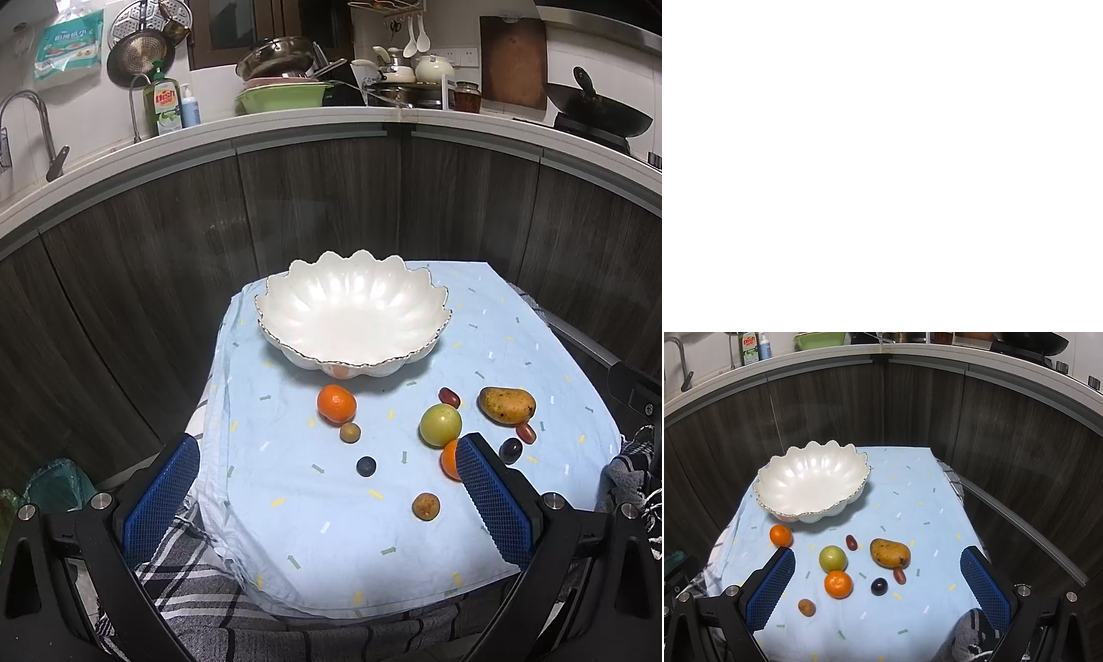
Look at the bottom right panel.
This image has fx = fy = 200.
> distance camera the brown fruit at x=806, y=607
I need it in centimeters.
roughly 25.4 centimeters
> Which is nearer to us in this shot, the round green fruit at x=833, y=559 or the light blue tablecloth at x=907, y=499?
the round green fruit
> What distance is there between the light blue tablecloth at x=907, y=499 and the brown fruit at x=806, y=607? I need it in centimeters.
roughly 31.4 centimeters
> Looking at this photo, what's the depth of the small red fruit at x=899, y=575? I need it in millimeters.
roughly 305 millimeters
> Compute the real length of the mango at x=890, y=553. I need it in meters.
roughly 0.070 meters
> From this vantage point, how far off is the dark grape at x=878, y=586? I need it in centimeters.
roughly 28.4 centimeters
